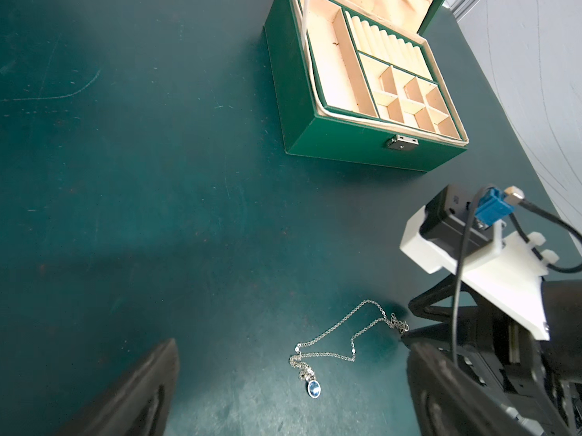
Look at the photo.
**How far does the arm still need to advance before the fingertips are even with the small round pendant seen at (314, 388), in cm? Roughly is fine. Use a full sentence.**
The along-axis distance from the fingertips to the small round pendant seen at (314, 388) works out to 6cm.

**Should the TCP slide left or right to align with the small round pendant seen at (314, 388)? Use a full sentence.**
Compared with the jaws, the small round pendant seen at (314, 388) is off to the right.

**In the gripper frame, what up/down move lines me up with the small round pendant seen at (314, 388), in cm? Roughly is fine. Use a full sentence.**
The gripper's vertical error to the small round pendant seen at (314, 388), expressed in its own frame, is 11cm down.

